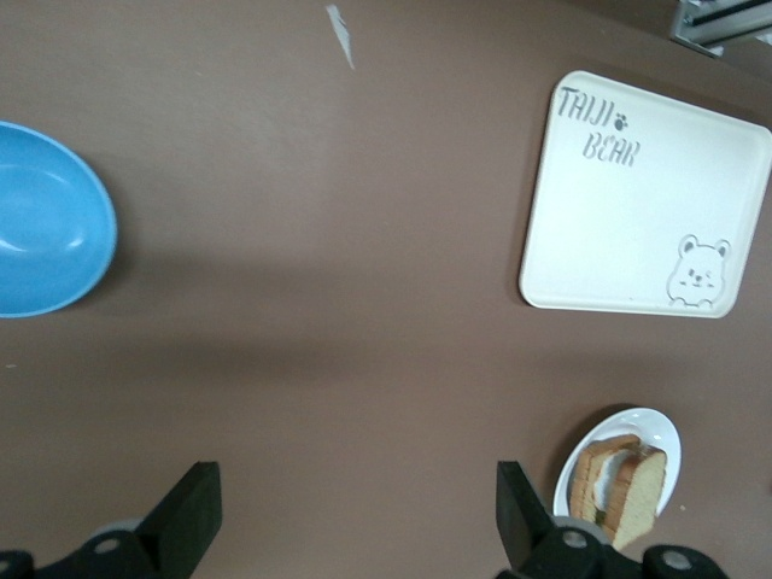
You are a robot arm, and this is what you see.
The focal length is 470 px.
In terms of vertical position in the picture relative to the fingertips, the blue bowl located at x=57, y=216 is further up.
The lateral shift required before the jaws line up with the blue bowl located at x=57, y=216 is 25 centimeters left.
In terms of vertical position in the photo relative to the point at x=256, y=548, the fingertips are further up.
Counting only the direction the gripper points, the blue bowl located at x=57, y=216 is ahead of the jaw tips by 20 centimeters.
